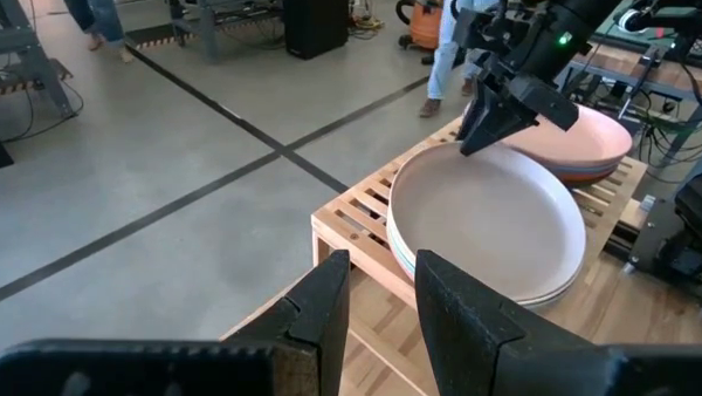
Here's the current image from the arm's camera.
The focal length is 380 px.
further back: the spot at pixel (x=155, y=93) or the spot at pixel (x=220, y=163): The spot at pixel (x=155, y=93).
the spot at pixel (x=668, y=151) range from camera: 2.30 metres.
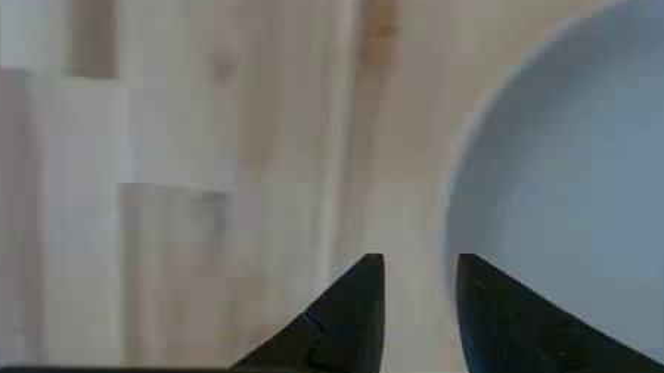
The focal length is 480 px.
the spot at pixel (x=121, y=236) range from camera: 0.21 metres.
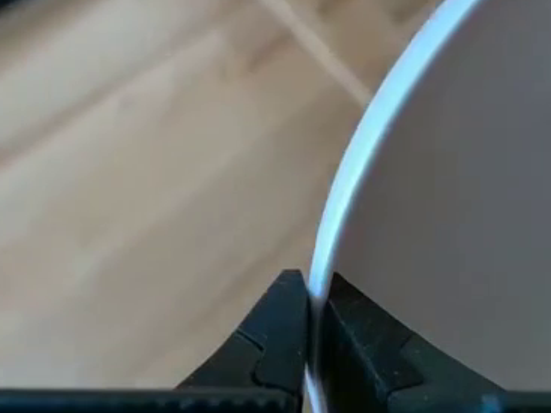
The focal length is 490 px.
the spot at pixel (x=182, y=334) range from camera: 0.29 metres.
